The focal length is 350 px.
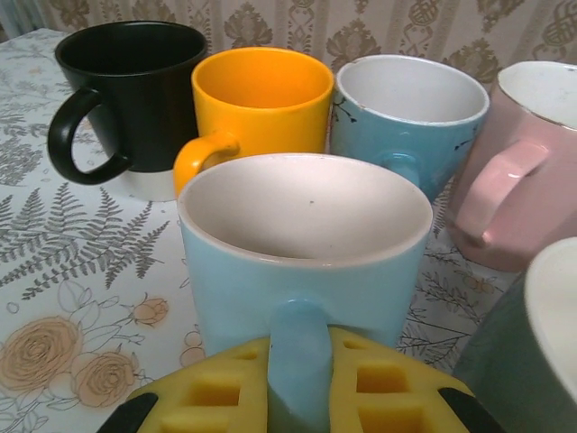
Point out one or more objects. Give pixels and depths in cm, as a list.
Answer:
- grey mug [552, 343]: 9.1 cm
- orange mug [261, 99]: 23.8 cm
- patterned blue mug [410, 108]: 22.2 cm
- pink mug [532, 162]: 15.3 cm
- black mug [126, 90]: 19.0 cm
- light blue mug [297, 271]: 8.2 cm

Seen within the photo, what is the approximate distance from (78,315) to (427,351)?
0.20 meters

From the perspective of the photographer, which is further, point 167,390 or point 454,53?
point 454,53

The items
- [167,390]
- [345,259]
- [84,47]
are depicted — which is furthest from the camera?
[84,47]

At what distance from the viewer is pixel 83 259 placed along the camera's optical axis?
0.732 ft

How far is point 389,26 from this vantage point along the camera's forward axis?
41.0 centimetres

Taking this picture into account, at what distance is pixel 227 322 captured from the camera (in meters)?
0.10

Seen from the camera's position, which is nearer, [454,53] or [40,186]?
[40,186]

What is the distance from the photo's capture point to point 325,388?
0.210 feet

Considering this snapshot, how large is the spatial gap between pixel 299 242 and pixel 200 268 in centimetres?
6.3

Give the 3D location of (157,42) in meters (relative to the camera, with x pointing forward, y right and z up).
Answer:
(0.245, -0.094, 0.122)

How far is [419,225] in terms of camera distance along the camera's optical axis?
0.345ft

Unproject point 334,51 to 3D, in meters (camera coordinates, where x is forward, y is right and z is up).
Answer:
(0.448, 0.055, 0.210)

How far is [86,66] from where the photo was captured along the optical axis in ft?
0.73

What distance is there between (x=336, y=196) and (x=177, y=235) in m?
0.14

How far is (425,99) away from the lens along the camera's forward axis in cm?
21.7

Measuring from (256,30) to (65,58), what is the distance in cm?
30.8

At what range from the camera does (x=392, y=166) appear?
0.17 m
